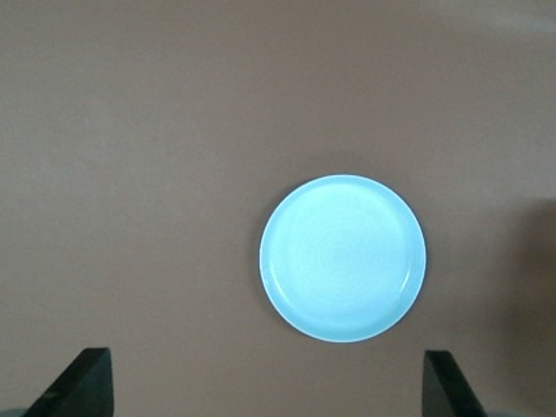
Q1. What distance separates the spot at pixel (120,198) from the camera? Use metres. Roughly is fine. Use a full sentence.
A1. The estimated depth of the spot at pixel (120,198) from the camera is 0.60 metres.

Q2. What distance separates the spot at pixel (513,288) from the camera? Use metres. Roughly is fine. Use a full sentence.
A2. The estimated depth of the spot at pixel (513,288) from the camera is 0.61 metres.

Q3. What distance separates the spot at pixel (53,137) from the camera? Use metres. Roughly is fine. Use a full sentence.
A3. The estimated depth of the spot at pixel (53,137) from the camera is 0.60 metres.

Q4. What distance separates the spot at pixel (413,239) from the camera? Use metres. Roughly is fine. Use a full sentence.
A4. The estimated depth of the spot at pixel (413,239) from the camera is 0.59 metres.

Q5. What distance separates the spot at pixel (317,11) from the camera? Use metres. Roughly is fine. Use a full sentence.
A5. The estimated depth of the spot at pixel (317,11) from the camera is 0.60 metres.

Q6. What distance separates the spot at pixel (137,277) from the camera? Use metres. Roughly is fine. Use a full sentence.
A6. The estimated depth of the spot at pixel (137,277) from the camera is 0.60 metres.

